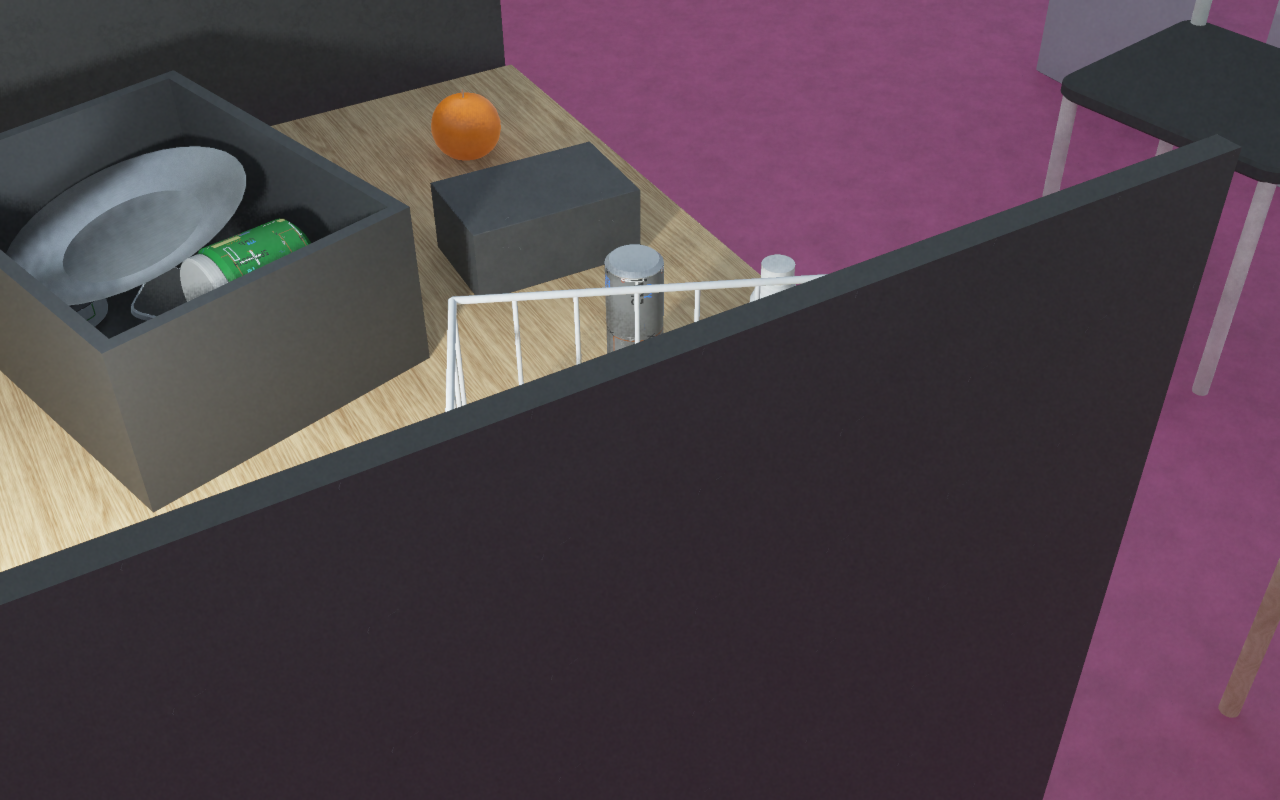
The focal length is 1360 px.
quick q: the plate at (x=130, y=222) under 3 meters from the cam? Write 1 for yes and 0 for no.
1
How far away does the box at (x=535, y=218) sit from the point where this was shot?
Roughly 1.37 meters
Give the depth of the spot at pixel (x=977, y=659) relative to the camera.
Roughly 1.07 meters
How far does the camera sit from the spot at pixel (x=594, y=118)?
Roughly 3.26 meters
I'd like the distance from the camera to the spot at pixel (x=354, y=307).
Roughly 1.22 meters
Which is farther out, the spot at pixel (x=1266, y=530) or the spot at pixel (x=105, y=311)?
The spot at pixel (x=1266, y=530)
What is the Euclidean distance between the plate at (x=130, y=222) and the spot at pixel (x=594, y=118)?
Roughly 2.03 meters
